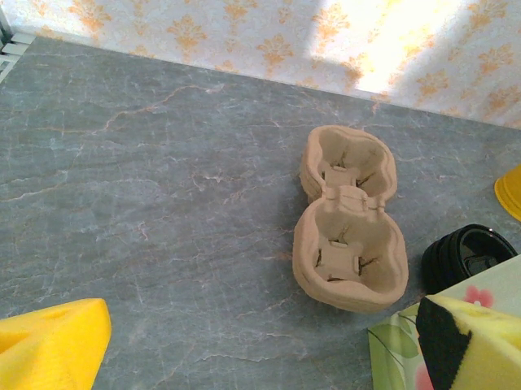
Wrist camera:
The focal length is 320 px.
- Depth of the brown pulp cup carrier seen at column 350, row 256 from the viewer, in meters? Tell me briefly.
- Depth: 0.342 m.
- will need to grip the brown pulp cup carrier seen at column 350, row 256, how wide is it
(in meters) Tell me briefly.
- roughly 0.098 m
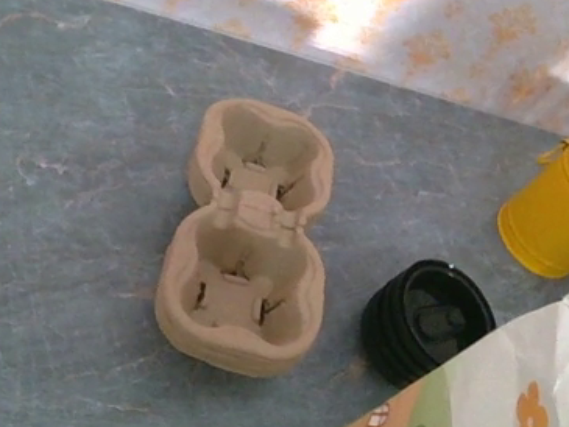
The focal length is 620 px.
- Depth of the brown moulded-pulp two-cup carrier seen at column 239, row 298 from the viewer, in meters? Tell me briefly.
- Depth: 0.434 m.
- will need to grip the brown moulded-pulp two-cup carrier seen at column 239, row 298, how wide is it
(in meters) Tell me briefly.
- roughly 0.094 m
